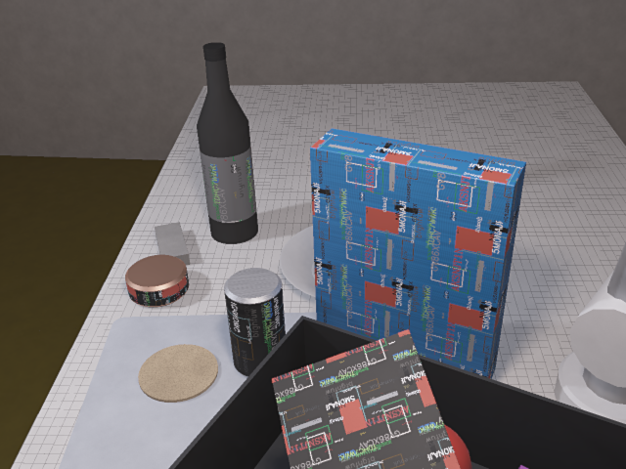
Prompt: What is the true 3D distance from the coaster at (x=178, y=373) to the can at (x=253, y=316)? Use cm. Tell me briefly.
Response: Straight line: 13.9 centimeters.

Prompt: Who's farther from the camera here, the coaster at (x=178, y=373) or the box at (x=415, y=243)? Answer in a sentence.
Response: I think the coaster.

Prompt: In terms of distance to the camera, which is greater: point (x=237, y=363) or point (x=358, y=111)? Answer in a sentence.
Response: Point (x=358, y=111) is further away.

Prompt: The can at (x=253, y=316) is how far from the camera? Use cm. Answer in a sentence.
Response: It's about 77.3 centimeters away.

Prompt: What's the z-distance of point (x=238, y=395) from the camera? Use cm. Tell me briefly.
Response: Approximately 64.7 centimeters.

